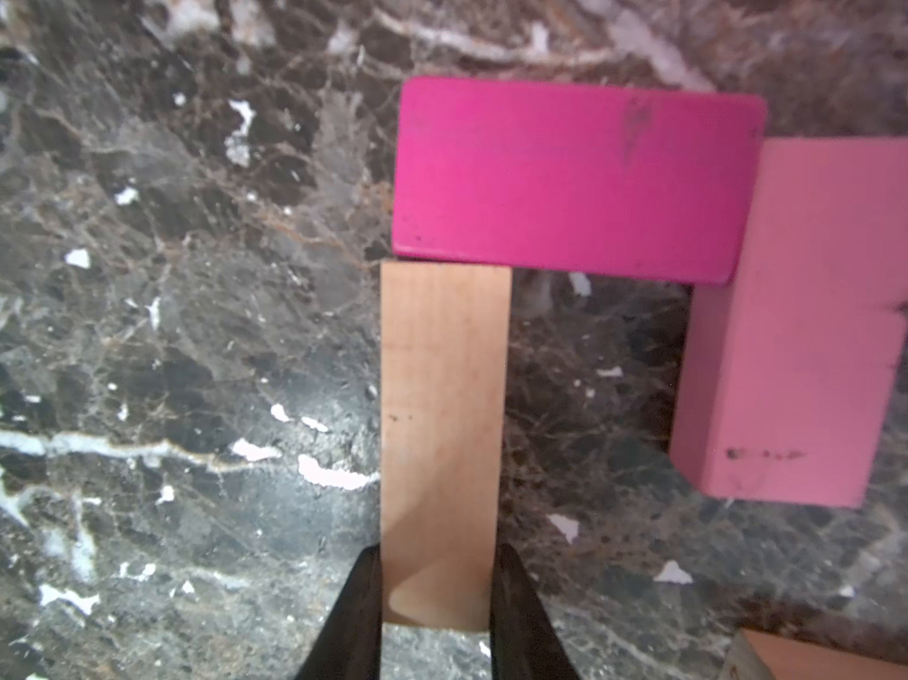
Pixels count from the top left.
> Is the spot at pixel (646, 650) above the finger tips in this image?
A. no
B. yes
A. no
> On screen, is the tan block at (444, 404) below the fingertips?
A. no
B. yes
A. no
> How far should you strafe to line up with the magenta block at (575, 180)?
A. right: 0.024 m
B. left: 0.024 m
A. right: 0.024 m
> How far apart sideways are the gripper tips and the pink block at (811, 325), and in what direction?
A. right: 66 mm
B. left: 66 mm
A. right: 66 mm
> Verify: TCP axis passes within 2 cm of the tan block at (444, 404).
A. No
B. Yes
A. No
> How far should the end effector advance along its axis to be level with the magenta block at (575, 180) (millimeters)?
10 mm.
